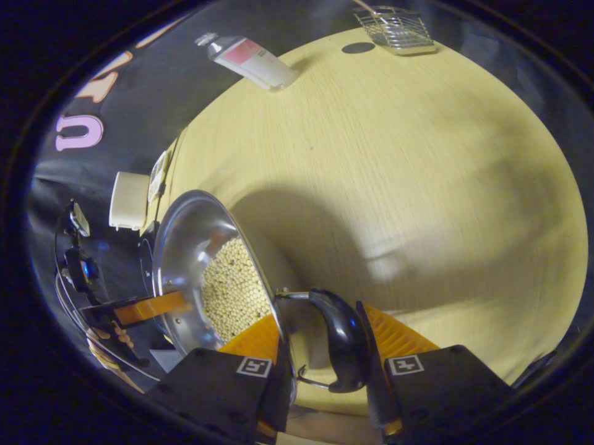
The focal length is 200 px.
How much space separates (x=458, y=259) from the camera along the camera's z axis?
0.380ft

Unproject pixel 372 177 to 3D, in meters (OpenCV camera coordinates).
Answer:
(0.066, -0.047, 0.163)

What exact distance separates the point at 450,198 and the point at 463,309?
11.0 centimetres

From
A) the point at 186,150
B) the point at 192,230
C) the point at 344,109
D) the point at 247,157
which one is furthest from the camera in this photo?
the point at 186,150

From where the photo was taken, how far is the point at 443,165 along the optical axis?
0.416 feet

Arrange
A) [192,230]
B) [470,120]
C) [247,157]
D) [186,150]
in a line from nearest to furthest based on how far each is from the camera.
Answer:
1. [470,120]
2. [192,230]
3. [247,157]
4. [186,150]

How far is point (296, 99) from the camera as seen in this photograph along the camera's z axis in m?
0.226

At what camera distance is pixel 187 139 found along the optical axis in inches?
16.64

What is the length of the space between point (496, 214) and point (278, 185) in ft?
0.727

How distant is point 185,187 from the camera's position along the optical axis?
36.7 cm

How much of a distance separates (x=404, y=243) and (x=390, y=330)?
0.085m

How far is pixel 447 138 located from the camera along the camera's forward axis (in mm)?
124

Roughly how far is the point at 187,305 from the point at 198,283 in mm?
44

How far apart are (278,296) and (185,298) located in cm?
22.2

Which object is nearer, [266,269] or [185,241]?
[266,269]

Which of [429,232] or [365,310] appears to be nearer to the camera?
[365,310]

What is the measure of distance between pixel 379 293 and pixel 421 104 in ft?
0.703

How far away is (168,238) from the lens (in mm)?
217

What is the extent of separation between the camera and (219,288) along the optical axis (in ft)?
0.734

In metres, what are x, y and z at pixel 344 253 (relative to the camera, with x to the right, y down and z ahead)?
(0.042, 0.032, 0.171)

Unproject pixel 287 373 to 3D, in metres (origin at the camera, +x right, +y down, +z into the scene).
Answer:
(-0.008, 0.076, 0.064)

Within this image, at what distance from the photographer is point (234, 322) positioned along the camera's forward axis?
0.202m

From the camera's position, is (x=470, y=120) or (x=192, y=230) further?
(x=192, y=230)
